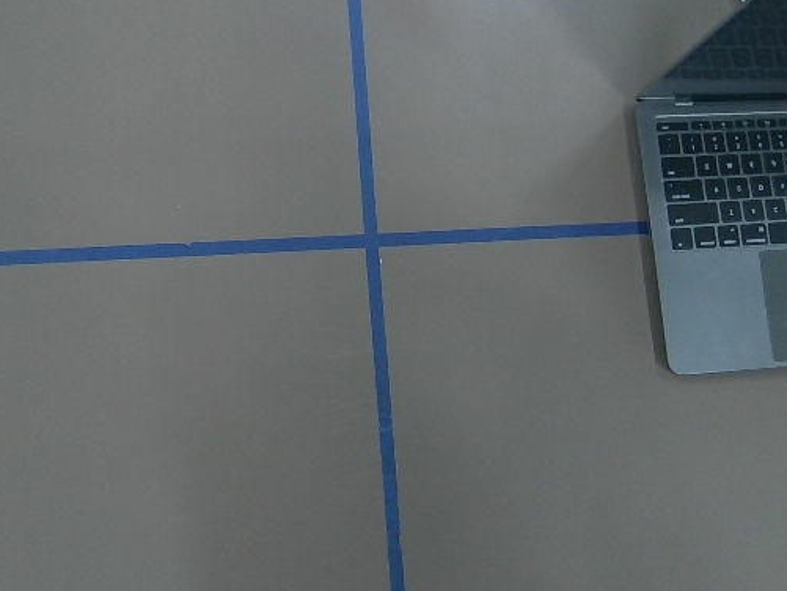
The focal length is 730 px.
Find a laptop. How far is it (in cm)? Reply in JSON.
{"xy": [737, 121], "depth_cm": 57.5}
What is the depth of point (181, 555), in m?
0.498
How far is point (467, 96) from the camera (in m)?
0.559
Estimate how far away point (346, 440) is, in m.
0.519
